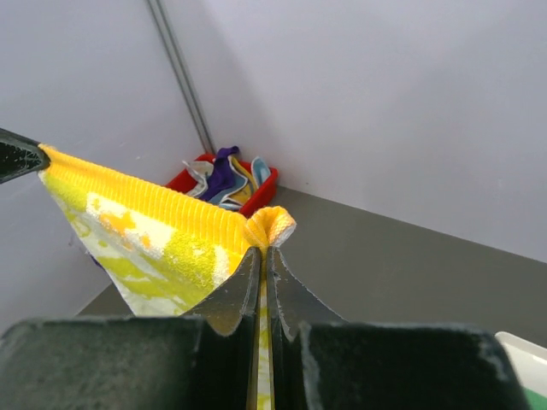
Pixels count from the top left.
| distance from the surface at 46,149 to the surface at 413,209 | 71.3 cm |
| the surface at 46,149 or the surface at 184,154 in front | The surface at 46,149 |
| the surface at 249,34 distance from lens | 71.8 cm |
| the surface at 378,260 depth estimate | 73.2 cm |
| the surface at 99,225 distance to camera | 21.3 cm |
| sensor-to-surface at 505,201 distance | 62.4 cm |
